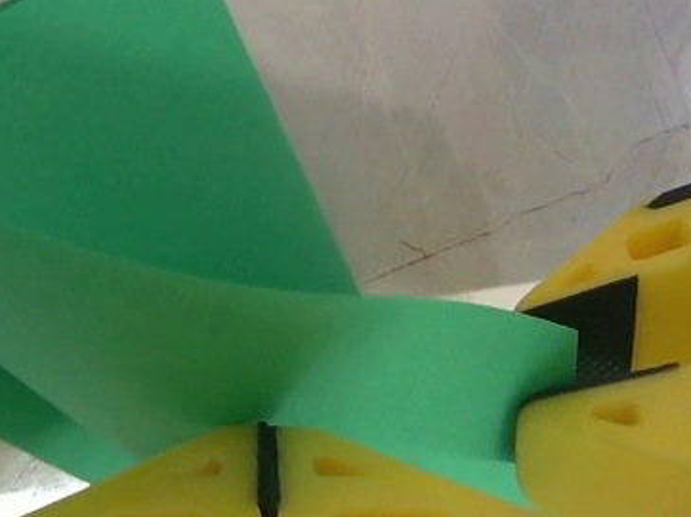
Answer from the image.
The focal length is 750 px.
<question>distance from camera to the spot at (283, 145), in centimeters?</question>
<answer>~11.9 centimeters</answer>
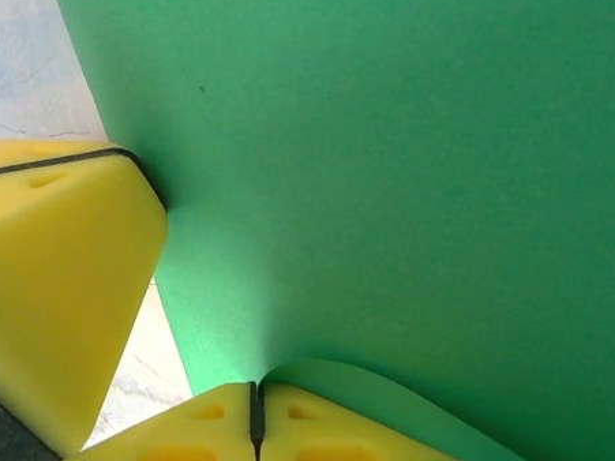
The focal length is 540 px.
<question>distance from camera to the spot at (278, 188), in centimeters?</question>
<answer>~7.0 centimeters</answer>
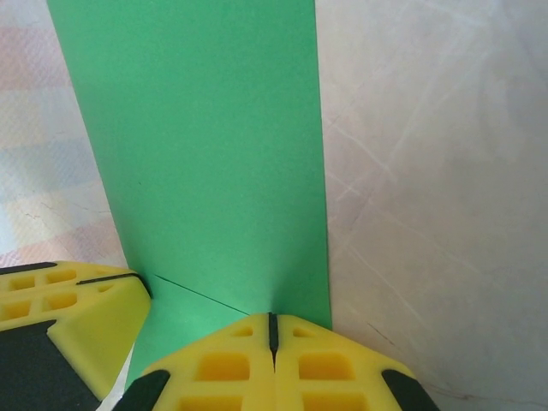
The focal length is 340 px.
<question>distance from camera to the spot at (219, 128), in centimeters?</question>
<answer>~8.5 centimeters</answer>
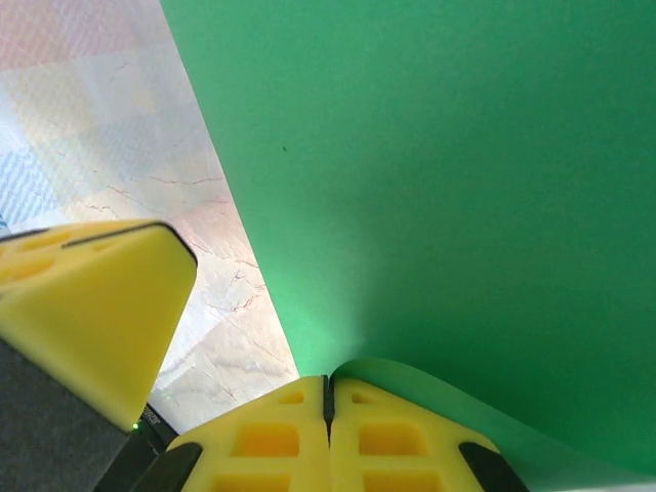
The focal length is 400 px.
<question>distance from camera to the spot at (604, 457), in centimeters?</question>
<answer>~6.4 centimeters</answer>
